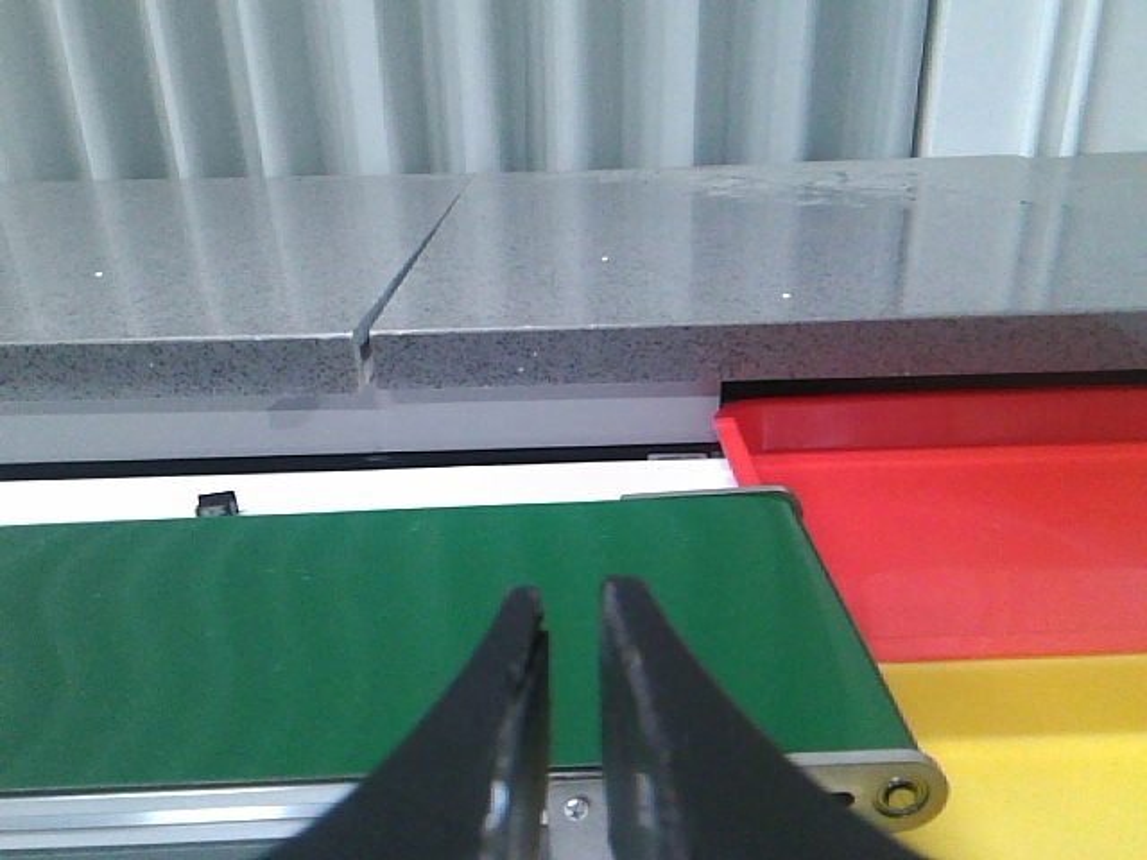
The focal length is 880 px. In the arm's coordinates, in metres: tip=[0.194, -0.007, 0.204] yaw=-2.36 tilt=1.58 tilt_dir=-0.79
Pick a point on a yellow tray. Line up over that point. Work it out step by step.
Yellow tray: at (1036, 739)
Going straight down, the gripper lands at: (584, 649)
Error right in the image ≈ 0.151 m
Error up in the image ≈ 0.170 m (measured in the arm's xy plane; from this camera angle, the point appears below the landing spot)
Image right, in the arm's axes = (cos(yaw), sin(yaw)) = (cos(-2.36), sin(-2.36)) = (-0.710, -0.704)
Image up, in the arm's axes = (-sin(yaw), cos(yaw)) = (0.704, -0.710)
Move = error right × image right + error up × image up = 0.151 × (-0.710, -0.704) + 0.170 × (0.704, -0.710) = (0.012, -0.227) m
Target = tip + move = (0.194, -0.007) + (0.012, -0.227) = (0.206, -0.234) m
Length of the move = √(0.012² + (-0.227)²) = 0.227 m
Already lined up (within 0.02 m)? 0.227 ≥ 0.02, so no
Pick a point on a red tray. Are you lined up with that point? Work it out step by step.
Red tray: at (977, 518)
Going straight down, the gripper lands at: (584, 649)
Error right in the image ≈ 0.197 m
Error up in the image ≈ 0.327 m
Image right, in the arm's axes = (cos(yaw), sin(yaw)) = (cos(-2.36), sin(-2.36)) = (-0.710, -0.704)
Image up, in the arm's axes = (-sin(yaw), cos(yaw)) = (0.704, -0.710)
Move = error right × image right + error up × image up = 0.197 × (-0.710, -0.704) + 0.327 × (0.704, -0.710) = (0.090, -0.371) m
Target = tip + move = (0.194, -0.007) + (0.090, -0.371) = (0.284, -0.378) m
Length of the move = √(0.090² + (-0.371)²) = 0.382 m
Lined up (within 0.02 m)? 0.382 ≥ 0.02, so no
